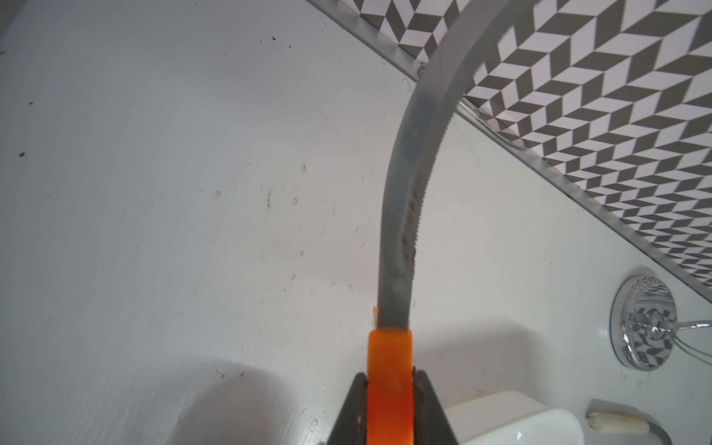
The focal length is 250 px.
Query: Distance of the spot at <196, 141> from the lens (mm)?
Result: The depth is 221 mm.
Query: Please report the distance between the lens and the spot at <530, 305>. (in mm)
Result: About 339 mm from the camera.
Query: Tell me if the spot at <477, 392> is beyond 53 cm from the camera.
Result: no
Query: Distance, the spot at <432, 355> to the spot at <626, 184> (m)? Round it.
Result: About 0.34 m, straight-line.
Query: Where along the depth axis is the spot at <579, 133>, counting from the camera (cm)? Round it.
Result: Maybe 30 cm.
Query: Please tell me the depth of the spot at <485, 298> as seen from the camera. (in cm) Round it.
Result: That's 31 cm.
